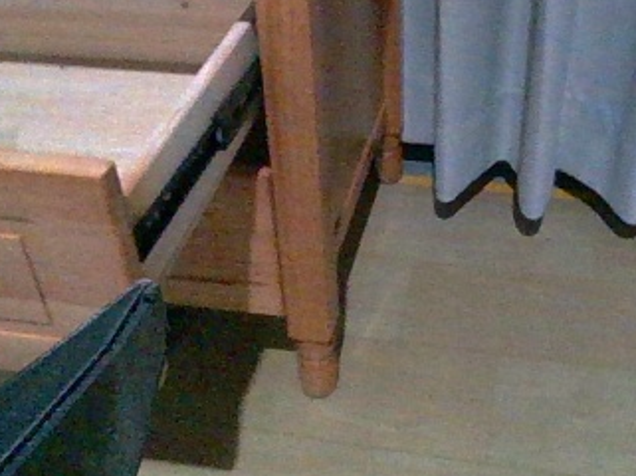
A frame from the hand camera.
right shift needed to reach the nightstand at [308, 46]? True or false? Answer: false
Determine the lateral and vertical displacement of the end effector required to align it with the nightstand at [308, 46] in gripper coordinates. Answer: left: 82 mm, then down: 144 mm
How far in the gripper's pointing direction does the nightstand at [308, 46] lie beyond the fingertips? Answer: 409 mm
